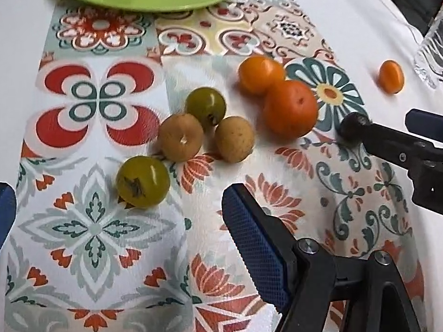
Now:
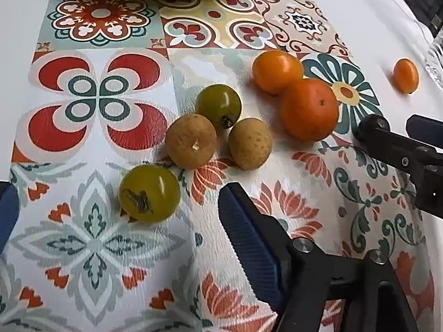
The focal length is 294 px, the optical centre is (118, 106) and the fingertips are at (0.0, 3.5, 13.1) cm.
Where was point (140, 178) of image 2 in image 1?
[134, 168]
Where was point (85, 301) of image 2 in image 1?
[86, 279]
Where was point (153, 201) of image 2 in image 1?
[146, 186]
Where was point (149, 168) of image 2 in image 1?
[142, 159]
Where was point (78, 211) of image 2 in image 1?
[80, 199]
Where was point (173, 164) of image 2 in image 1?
[165, 158]
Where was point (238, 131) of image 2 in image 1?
[223, 128]
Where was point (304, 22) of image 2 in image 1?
[292, 29]
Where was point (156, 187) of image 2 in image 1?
[148, 176]
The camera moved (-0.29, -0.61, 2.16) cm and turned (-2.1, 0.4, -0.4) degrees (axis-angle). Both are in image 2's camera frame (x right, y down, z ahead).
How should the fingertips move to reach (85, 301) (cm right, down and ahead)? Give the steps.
Same point in image 1: (86, 279)
Lens distortion: too large to triangulate
Depth ≈ 11.4 cm
Right of the camera ≈ -1.5 cm
Down from the camera ≈ 9.0 cm
Offset = (right, down, depth) - fingertips = (-1.5, 9.0, 11.4) - (0.0, 3.5, 13.1) = (-1.5, 5.5, -1.7) cm
Between the fingers? no
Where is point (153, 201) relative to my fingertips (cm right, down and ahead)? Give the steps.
Same point in image 1: (146, 186)
Lens distortion: small
With the camera's turn undone = (146, 186) rotated by (2.1, -0.4, 0.4) degrees = (143, 175)
Shift in y = 175 - 201 = -26 px
Pixels from centre = 175 - 106 = 69 px
Depth = (focal length × move down - pixels from centre × move ahead) / shift = (294 × (-0.61) - 69 × 2.16) / (-26) = (-179.34 - 149.04) / (-26) = -328.38 / (-26) = 12.6 cm
Right of the camera ≈ 1.6 cm
Down from the camera ≈ 4.2 cm
Offset = (right, down, depth) - fingertips = (1.6, 4.2, 12.6) - (0.0, 3.5, 13.1) = (1.6, 0.7, -0.5) cm
Between the fingers? yes
